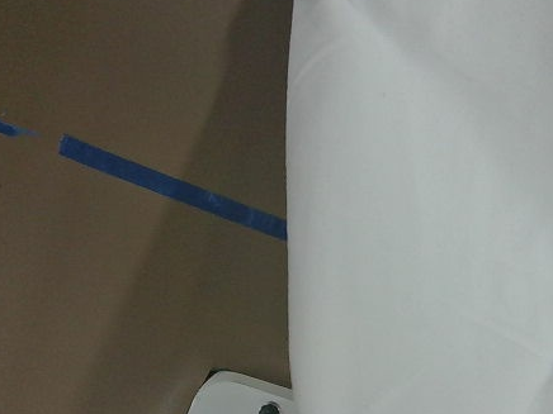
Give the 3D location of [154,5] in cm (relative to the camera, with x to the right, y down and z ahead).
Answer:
(-5.6, -9.2, 28.0)

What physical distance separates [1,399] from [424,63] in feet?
0.877

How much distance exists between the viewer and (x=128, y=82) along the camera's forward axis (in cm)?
28.5

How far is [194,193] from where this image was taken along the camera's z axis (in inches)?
11.38

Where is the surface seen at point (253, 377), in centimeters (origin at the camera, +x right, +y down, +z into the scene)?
(-1.2, 8.6, 29.2)

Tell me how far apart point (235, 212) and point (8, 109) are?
0.117 meters

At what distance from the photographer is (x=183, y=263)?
28.9 centimetres

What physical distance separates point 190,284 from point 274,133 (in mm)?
85

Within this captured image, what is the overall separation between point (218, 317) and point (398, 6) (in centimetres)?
17.3

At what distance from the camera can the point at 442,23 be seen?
0.286m

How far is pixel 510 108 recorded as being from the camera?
0.291m

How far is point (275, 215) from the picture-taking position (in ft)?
0.966

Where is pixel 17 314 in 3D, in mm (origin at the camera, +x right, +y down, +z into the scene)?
(-128, 53, 291)

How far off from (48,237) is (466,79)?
21.6 centimetres

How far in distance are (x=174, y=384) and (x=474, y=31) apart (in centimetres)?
22.8

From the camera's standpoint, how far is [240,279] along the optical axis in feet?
0.956

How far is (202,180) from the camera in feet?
0.953

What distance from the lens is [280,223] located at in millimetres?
295
